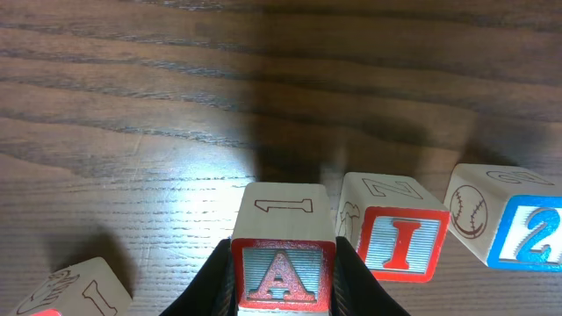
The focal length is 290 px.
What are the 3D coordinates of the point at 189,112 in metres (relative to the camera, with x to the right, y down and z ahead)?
(-0.035, -0.018, 0.113)

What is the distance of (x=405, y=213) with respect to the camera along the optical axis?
0.305 feet

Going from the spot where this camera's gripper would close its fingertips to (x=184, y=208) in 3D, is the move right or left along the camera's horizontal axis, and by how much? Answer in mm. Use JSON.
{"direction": "left", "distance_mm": 41}

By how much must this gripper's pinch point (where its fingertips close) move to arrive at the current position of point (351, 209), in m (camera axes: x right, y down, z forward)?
(0.028, -0.015, 0.012)

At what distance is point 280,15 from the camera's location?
10.2 cm

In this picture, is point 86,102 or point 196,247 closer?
point 86,102

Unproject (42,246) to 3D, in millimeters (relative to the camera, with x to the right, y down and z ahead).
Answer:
(-110, 42, 132)

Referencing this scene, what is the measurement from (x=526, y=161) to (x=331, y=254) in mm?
103

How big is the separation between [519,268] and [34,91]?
0.192m

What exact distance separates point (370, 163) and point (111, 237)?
0.121 meters

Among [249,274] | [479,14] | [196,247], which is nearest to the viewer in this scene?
[249,274]

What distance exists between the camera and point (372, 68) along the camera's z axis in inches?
4.26

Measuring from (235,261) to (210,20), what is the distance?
0.083m

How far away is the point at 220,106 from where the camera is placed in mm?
112

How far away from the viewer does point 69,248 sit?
13.2cm

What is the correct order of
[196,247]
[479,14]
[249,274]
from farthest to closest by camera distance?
[196,247]
[479,14]
[249,274]

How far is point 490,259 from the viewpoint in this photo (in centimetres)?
9.8

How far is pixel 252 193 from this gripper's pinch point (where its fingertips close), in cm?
2.4

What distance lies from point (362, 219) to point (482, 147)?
6.7cm

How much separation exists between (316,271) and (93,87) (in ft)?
0.348

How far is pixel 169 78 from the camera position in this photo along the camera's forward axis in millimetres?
109

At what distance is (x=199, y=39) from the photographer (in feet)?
0.344

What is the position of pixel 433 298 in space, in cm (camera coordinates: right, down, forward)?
(7.8, 7.2, 14.2)

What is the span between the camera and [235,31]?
10.4 centimetres

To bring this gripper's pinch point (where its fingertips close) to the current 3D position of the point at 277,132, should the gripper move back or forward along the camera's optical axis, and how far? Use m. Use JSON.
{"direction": "forward", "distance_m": 0.021}

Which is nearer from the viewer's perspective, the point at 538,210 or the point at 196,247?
the point at 538,210
